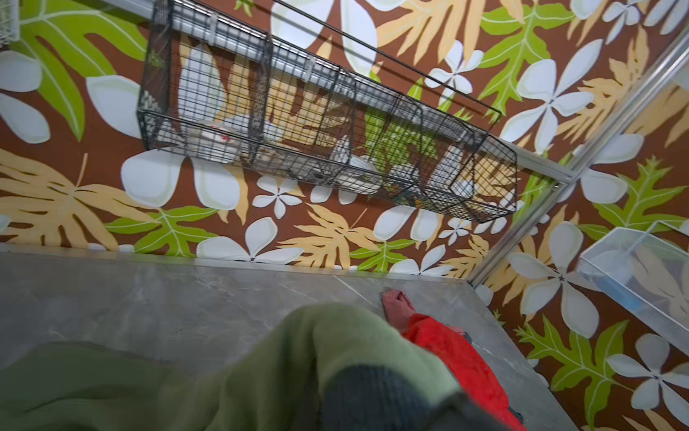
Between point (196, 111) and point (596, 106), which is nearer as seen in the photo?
point (196, 111)

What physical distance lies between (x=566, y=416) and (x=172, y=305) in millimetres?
855

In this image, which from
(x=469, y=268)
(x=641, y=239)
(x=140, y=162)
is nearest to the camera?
(x=140, y=162)

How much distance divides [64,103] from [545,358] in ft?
3.639

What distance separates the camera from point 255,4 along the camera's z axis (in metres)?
0.358

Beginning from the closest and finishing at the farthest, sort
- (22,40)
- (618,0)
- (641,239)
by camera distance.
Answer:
(22,40)
(618,0)
(641,239)

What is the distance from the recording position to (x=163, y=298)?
45.4 centimetres

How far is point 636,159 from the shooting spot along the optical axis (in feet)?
2.195

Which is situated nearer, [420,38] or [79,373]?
[79,373]

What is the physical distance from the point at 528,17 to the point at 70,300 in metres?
0.838

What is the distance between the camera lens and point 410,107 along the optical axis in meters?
0.484

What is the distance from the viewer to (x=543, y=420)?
2.002 feet

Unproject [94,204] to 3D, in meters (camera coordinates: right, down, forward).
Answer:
(-0.420, -0.017, 0.443)

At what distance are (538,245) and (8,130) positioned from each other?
1118 millimetres

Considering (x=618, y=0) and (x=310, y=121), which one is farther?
(x=618, y=0)

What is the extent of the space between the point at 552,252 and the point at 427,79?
0.598 meters

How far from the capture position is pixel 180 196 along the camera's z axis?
1.583 feet

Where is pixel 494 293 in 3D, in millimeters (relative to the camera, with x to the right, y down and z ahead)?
(472, 230, 907)

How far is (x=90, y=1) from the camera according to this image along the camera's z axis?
0.309m

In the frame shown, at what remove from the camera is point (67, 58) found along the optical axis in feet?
1.083

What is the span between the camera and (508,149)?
0.619 metres

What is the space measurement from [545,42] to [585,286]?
539 mm

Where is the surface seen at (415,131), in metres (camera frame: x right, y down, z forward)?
(0.134, -0.151, 0.547)
